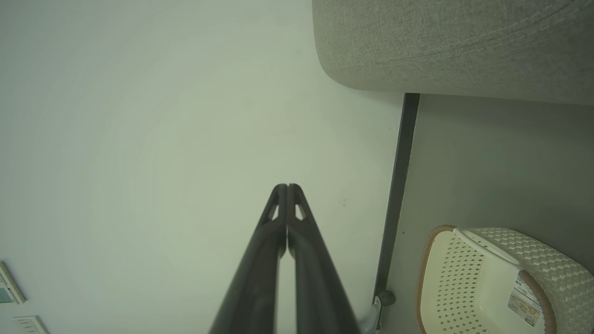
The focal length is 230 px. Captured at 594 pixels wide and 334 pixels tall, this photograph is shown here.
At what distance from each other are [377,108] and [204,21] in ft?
1.510

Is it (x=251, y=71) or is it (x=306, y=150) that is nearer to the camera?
(x=251, y=71)

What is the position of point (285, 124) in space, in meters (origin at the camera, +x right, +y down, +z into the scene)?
(-0.034, -0.157, 0.595)

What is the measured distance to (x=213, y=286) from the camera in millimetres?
797

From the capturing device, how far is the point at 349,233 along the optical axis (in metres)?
0.788

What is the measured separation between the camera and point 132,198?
0.605 metres

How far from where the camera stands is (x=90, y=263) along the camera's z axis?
0.657m

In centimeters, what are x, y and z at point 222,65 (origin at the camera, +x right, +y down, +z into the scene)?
(-17.2, -27.0, 51.2)

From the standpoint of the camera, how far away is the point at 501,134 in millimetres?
427

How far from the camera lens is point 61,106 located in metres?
0.483

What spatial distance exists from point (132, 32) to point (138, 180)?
13.39 inches

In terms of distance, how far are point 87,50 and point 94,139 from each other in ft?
0.635

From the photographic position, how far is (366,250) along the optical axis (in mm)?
834

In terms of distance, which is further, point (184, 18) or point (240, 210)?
point (240, 210)

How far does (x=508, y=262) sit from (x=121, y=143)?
2.583ft

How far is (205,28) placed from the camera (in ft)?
1.560

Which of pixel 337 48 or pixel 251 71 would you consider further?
pixel 251 71

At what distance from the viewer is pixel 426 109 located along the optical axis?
611 mm

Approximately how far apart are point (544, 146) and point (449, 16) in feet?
1.241

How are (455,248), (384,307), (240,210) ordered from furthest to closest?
1. (384,307)
2. (240,210)
3. (455,248)

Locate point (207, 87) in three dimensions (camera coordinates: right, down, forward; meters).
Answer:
(-0.211, -0.225, 0.527)

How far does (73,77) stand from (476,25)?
0.694 m

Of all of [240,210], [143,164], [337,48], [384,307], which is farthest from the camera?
[384,307]
